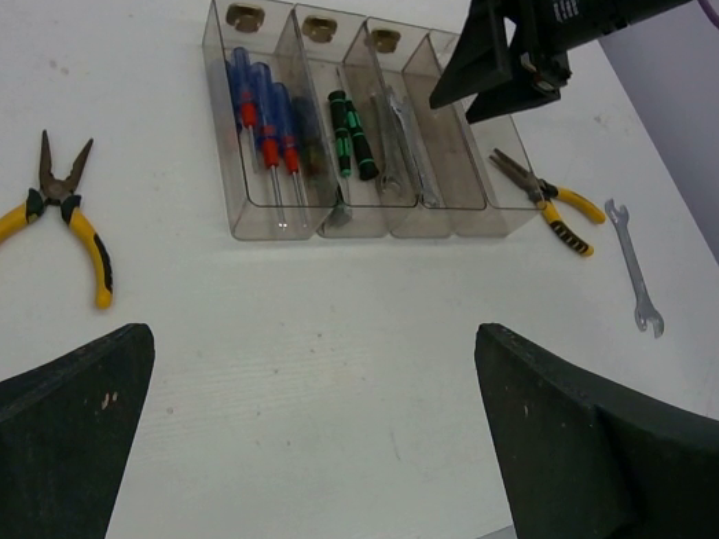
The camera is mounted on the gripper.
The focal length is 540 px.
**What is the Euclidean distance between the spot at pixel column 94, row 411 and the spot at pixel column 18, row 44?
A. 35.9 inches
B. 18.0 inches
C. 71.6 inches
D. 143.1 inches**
B. 18.0 inches

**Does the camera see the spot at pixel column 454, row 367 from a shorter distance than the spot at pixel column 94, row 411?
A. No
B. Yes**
A. No

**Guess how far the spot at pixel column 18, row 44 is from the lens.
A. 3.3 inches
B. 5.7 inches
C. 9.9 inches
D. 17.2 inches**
D. 17.2 inches

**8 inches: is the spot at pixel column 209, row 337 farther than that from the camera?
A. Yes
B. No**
A. Yes

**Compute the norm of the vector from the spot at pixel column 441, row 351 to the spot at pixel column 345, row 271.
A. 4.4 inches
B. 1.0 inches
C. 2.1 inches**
A. 4.4 inches

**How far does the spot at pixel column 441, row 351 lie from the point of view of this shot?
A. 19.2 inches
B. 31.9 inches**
A. 19.2 inches

